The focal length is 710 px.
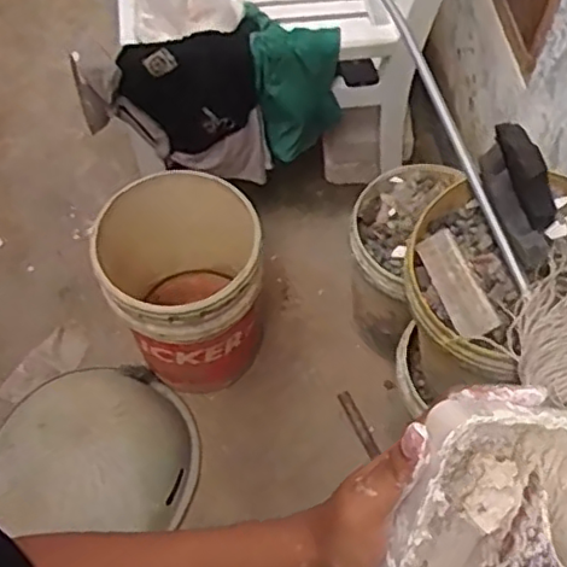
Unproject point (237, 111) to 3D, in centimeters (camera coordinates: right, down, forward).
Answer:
(-10.0, -37.6, 157.8)

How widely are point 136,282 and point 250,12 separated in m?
0.717

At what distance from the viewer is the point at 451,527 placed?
39.2cm

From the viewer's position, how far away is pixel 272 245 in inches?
78.66

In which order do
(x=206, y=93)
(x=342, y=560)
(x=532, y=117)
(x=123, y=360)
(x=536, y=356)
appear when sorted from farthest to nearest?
1. (x=123, y=360)
2. (x=206, y=93)
3. (x=532, y=117)
4. (x=536, y=356)
5. (x=342, y=560)

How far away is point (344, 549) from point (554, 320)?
0.589 m

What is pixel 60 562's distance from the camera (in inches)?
16.83

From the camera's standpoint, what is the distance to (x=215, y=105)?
157.0 centimetres

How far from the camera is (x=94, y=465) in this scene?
1.464m

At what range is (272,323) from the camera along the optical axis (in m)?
1.824

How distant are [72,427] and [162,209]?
0.487 metres

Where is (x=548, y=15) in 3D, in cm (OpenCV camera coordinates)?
(49.9, -50.5, 132.7)

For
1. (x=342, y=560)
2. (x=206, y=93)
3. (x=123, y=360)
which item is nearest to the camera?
(x=342, y=560)

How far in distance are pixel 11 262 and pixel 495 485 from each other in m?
1.763

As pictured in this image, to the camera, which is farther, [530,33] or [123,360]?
[123,360]

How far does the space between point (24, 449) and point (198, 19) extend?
105.1 cm

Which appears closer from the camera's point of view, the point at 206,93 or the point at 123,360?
the point at 206,93

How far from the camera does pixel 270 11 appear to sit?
5.986 feet

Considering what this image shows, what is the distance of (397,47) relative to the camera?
1569mm

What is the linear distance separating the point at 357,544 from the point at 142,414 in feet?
3.865

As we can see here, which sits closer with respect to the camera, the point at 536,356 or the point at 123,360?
the point at 536,356

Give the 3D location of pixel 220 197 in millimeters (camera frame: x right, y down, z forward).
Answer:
(-136, -186, 1551)

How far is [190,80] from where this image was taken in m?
1.542
